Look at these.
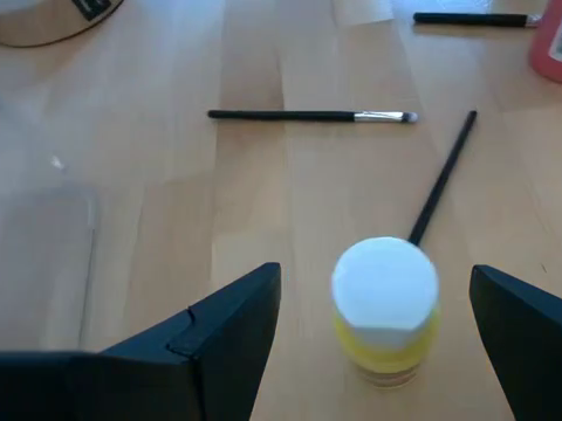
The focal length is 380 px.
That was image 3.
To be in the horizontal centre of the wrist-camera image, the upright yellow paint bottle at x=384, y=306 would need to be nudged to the left.
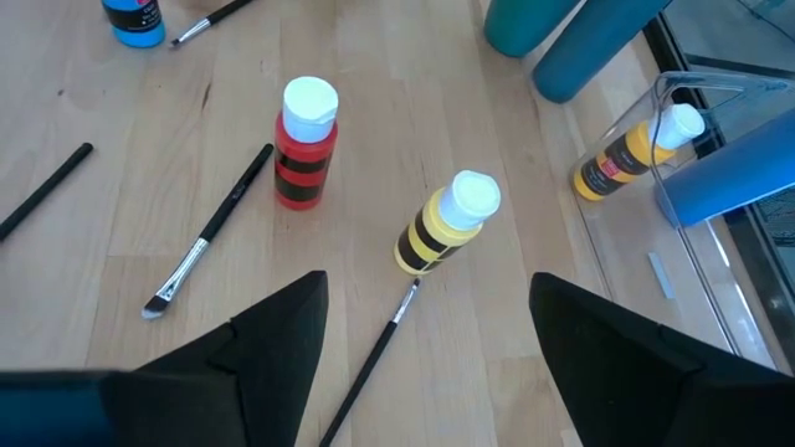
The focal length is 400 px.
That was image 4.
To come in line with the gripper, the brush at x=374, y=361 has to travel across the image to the right.
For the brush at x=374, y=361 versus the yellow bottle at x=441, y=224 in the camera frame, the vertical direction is down.
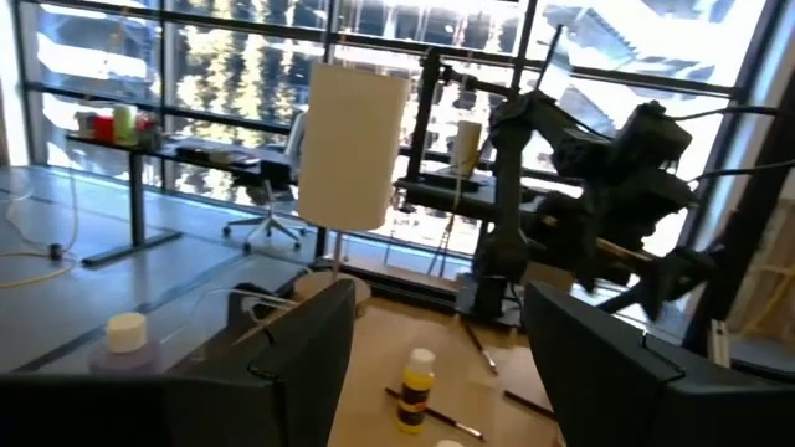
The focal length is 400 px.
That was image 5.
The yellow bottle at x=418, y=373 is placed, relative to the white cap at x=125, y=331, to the right in this shot.
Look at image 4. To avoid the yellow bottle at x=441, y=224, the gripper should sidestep left.
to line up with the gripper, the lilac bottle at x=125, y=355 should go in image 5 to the right.
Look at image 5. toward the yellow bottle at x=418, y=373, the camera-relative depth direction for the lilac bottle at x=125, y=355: farther
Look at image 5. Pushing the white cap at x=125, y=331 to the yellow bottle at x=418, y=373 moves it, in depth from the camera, farther
